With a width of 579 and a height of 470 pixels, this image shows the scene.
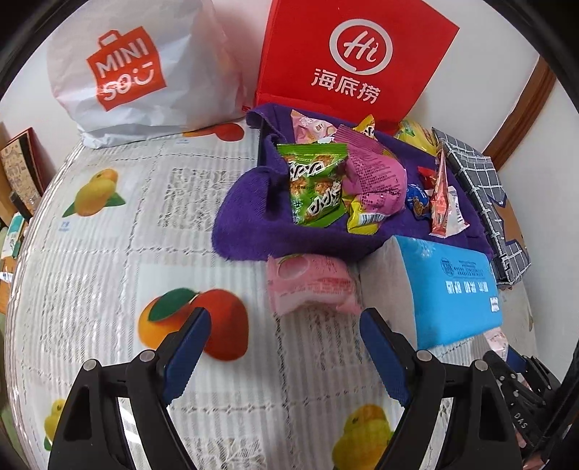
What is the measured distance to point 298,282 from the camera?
150 mm

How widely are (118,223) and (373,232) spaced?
0.787 feet

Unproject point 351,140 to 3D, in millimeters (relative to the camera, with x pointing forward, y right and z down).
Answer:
(163, 55, -92)

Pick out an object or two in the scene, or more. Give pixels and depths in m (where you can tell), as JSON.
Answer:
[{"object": "pink snack packet", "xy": [311, 286], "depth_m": 0.147}, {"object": "white Miniso bag", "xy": [134, 72]}, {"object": "fruit-print tablecloth", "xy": [109, 253], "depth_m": 0.145}, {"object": "folded grey checked cloth box", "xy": [485, 203]}, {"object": "red paper bag", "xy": [355, 62]}, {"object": "blue tissue pack", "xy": [452, 289], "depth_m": 0.131}]

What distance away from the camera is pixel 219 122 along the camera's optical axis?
0.839ft

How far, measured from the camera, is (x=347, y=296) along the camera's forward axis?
151 mm

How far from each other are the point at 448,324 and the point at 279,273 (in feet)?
0.43

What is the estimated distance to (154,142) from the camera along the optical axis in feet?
0.71

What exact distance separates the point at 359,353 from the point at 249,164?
214 mm

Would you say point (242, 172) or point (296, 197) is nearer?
point (296, 197)

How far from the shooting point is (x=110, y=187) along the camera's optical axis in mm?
175

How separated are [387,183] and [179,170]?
20.3 centimetres

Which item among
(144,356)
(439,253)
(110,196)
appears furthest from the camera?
(110,196)

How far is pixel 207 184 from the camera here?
204 mm

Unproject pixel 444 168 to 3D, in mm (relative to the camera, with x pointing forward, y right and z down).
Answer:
(211, 199, -104)

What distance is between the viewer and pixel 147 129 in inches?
8.21

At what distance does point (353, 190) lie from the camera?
0.18 metres

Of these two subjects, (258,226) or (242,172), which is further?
(242,172)
